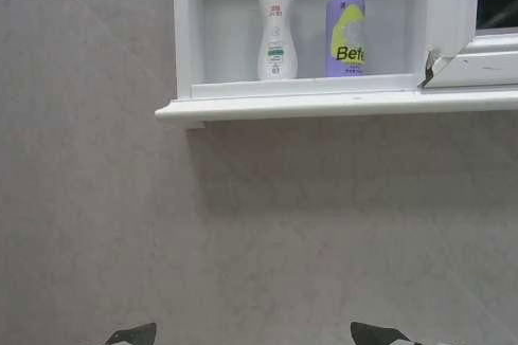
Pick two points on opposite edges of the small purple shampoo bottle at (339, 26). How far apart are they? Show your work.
Real size: about 4.1 cm
Edges: (326, 26), (362, 26)
Apparent size = 362 - 326 = 36 px
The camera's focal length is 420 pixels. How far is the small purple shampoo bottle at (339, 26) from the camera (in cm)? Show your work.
Distance = focal length * real size / apparent size = 420 * 4.1 / 36 = 47.8 cm
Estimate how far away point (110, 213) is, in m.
0.640
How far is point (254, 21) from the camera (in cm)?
56.5
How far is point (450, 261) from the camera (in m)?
0.576
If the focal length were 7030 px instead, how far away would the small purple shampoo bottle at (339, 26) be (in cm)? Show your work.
Distance = focal length * real size / apparent size = 7030 * 4.1 / 36 = 800.6 cm
